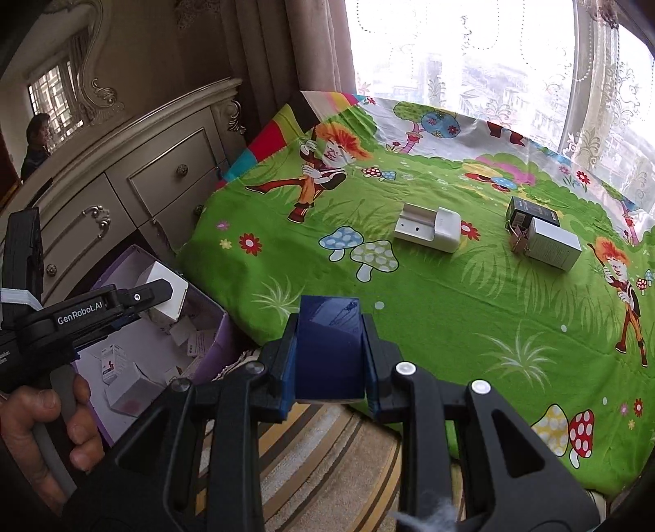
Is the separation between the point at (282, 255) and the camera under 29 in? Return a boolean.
True
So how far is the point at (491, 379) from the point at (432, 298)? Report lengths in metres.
Around 0.106 m, point to point.
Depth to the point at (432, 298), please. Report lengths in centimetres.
It's 24.5 cm away.
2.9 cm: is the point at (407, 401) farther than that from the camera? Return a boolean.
True
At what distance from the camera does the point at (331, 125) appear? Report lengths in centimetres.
The point at (331, 125) sits about 45.7 cm away.
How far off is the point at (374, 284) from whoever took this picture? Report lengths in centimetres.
The camera is 26.3 cm from the point at (374, 284).
